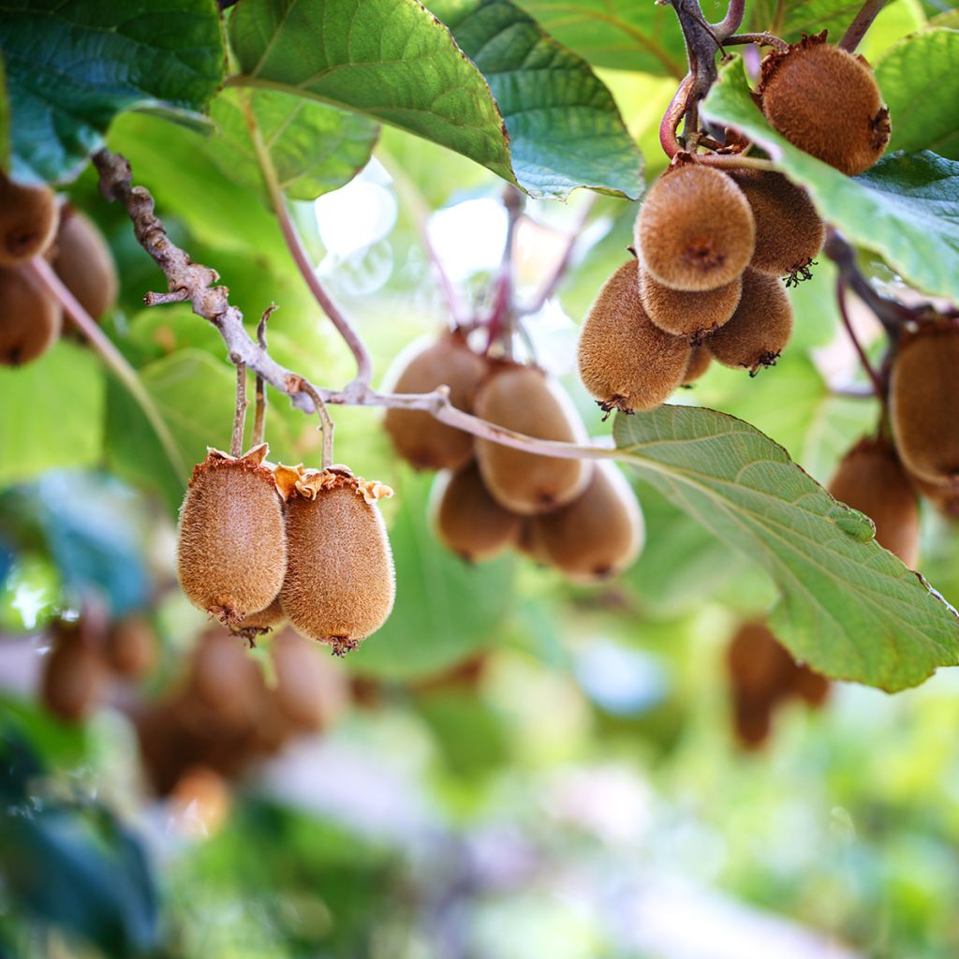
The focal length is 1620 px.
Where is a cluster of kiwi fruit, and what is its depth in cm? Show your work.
Pixel: (729, 240)
Edge pixels: (605, 409), (862, 62)
Size in the image = √((862 − 605)² + (409 − 62)²) = 432 px
True size ≈ 15.2 cm
Distance = focal length × true size / size in the image = 1620 × 15.2 / 432 = 57.0 cm
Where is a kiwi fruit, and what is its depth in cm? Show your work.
Pixel: (337, 559)
Edge pixels: (333, 467), (340, 655)
Size in the image = √((340 − 333)² + (655 − 467)²) = 188 px
True size ≈ 6.9 cm
Distance = focal length × true size / size in the image = 1620 × 6.9 / 188 = 59.5 cm
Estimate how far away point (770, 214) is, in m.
0.57
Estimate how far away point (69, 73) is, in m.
0.59
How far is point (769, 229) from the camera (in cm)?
56.7
